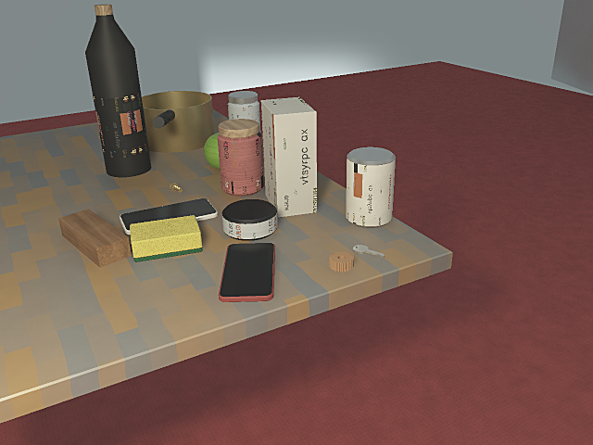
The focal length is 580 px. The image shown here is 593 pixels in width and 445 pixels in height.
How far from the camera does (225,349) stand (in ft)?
6.92

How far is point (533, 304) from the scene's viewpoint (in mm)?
2325

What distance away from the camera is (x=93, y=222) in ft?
2.87

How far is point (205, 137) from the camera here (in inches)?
50.24

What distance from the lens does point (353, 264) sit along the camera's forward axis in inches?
31.37

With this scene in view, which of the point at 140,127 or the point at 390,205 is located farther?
the point at 140,127

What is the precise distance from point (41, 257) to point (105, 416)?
115.5 cm

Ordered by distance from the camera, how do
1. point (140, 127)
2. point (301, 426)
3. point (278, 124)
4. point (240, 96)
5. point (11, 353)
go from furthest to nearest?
point (301, 426)
point (240, 96)
point (140, 127)
point (278, 124)
point (11, 353)

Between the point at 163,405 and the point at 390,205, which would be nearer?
the point at 390,205

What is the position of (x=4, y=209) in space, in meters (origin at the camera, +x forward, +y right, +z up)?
(0.998, -0.504, 0.022)

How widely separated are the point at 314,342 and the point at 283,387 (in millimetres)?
262

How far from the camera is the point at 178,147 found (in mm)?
1248

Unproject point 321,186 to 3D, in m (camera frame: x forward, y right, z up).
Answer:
(1.059, 0.047, 0.065)

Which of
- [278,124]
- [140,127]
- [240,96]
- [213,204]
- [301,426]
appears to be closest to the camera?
[278,124]

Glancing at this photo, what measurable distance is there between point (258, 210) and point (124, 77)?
0.39 meters

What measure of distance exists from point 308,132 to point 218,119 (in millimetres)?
638

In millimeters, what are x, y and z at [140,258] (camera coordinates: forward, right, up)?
(822, -222, -51)

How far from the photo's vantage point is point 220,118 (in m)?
1.49

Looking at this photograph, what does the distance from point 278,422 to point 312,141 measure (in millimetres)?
1158

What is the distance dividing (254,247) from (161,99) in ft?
2.17

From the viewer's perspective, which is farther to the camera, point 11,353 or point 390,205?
point 390,205

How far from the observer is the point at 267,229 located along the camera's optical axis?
0.87 metres

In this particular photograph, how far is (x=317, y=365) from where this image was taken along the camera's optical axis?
79.55 inches
